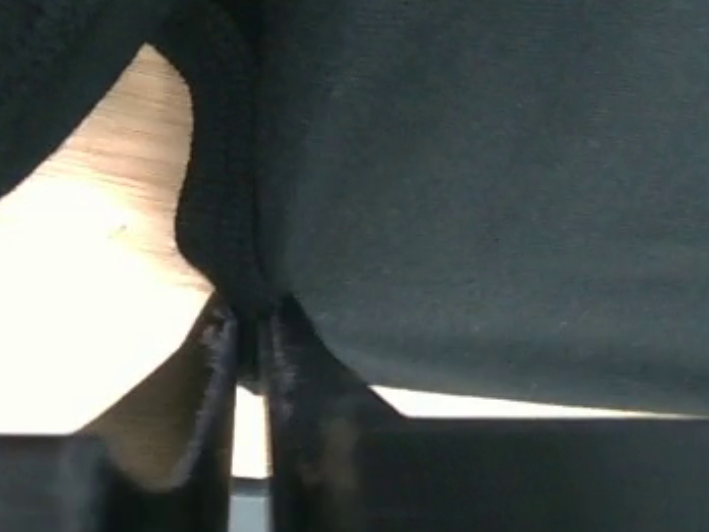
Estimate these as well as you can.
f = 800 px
(1) How far is the black cloth at pixel 595,19 from me, looking through this camera? Answer in a sentence.
Solution: The black cloth at pixel 595,19 sits about 126 millimetres away.
(2) Say the depth of the surface at 375,247. Tell me briefly.
Solution: About 147 millimetres.
(3) Q: distance between the surface at 290,227 and the black cloth at pixel 595,19? Tell me briefly.
Solution: About 59 millimetres apart.
(4) From the surface at 375,247, how far is the surface at 45,335? Tell me briefly.
Solution: Close to 63 millimetres.
